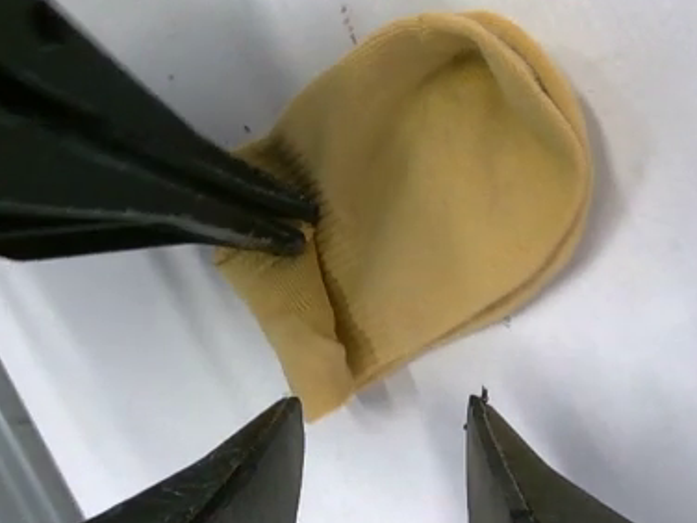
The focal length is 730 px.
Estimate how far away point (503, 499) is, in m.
0.093
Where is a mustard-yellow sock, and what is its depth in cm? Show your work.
Location: (440, 141)
Edge pixels: (330, 68), (483, 325)
Span in pixels = sqrt((483 - 330)**2 + (325 - 68)**2) = 299 px
Actual span ~ 7.2 cm
Depth = focal length * actual span / span in pixels = 730 * 7.2 / 299 = 17.6 cm
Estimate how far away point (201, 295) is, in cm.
23.7
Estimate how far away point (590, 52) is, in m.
0.160
